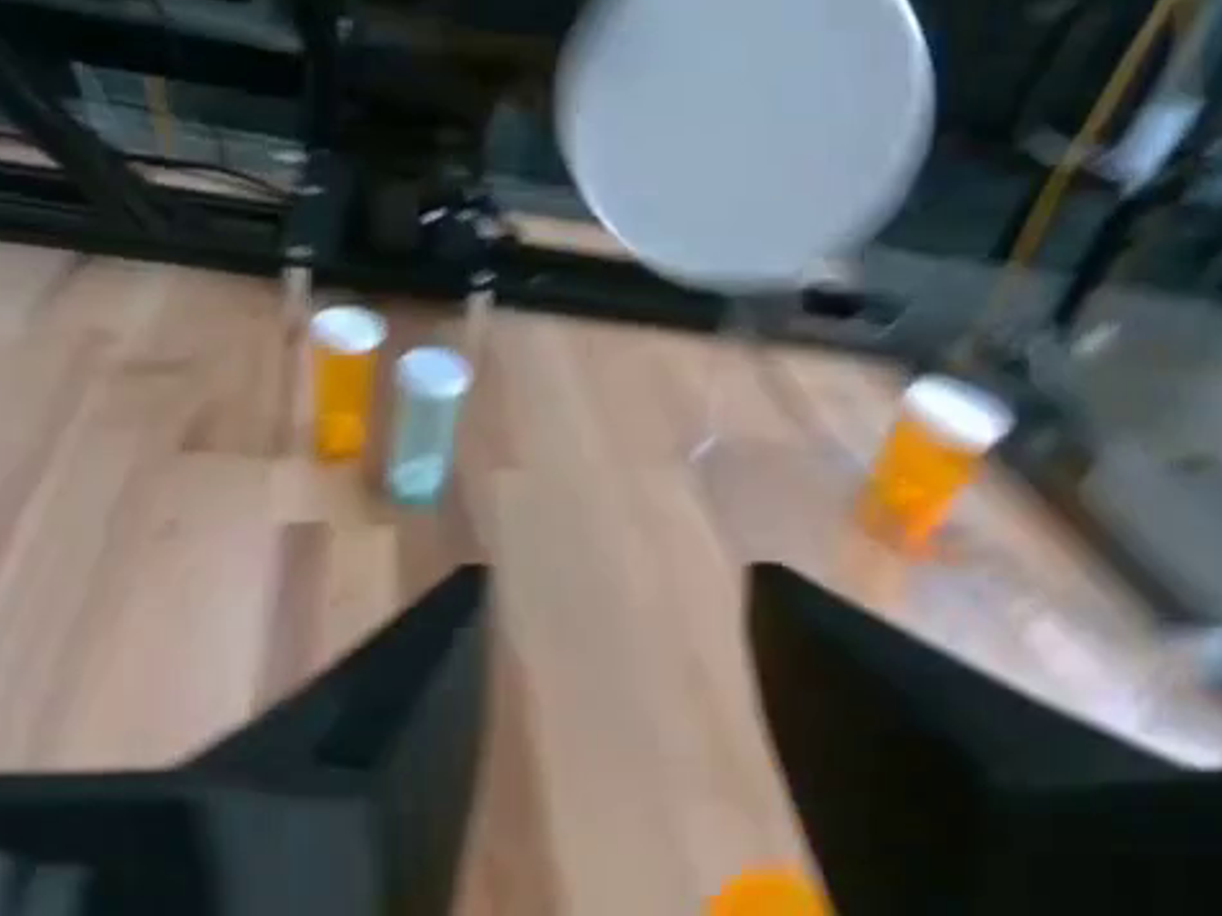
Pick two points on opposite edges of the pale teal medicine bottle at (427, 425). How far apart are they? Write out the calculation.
Real size ≈ 6.4 cm
Opposite edges: (421, 502), (435, 348)
Size in the image = √((435 − 421)² + (502 − 348)²) = 155 px
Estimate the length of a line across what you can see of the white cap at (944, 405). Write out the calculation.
Real size ≈ 4.5 cm
Opposite edges: (910, 388), (1004, 436)
Size in the image = √((1004 − 910)² + (436 − 388)²) = 106 px
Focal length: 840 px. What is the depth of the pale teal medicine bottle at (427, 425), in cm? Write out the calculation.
Depth = focal length × real size ÷ size in the image = 840 × 6.4 ÷ 155 = 34.7 cm
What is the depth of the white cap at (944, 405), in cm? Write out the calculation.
Depth = focal length × real size ÷ size in the image = 840 × 4.5 ÷ 106 = 35.7 cm
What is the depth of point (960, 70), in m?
1.939
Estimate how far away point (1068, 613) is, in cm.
38.0
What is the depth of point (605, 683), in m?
0.286
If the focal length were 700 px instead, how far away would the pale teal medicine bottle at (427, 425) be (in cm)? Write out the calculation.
Depth = focal length × real size ÷ size in the image = 700 × 6.4 ÷ 155 = 28.9 cm
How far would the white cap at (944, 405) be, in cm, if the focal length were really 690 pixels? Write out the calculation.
Depth = focal length × real size ÷ size in the image = 690 × 4.5 ÷ 106 = 29.3 cm
